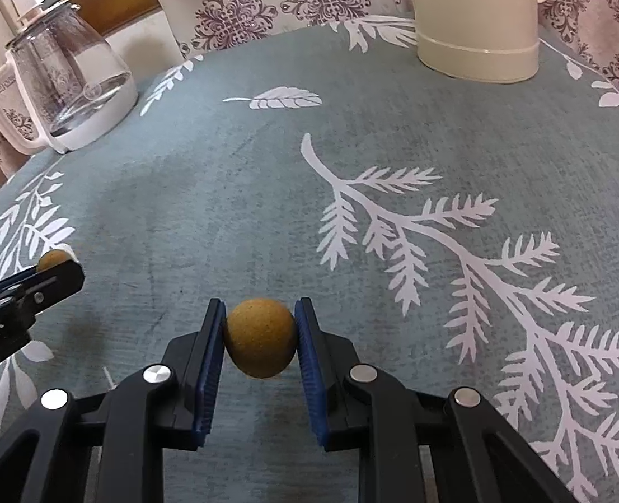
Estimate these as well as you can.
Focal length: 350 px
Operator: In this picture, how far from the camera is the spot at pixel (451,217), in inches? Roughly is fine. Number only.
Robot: 6
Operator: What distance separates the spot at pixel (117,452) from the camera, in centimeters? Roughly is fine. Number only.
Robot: 5
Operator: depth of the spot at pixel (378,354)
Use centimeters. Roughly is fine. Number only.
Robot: 13
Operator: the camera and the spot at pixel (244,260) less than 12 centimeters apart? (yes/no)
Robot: No
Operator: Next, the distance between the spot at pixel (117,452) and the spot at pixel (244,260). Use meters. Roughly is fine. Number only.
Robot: 0.13
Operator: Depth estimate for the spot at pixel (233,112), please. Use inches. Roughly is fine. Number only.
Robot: 11
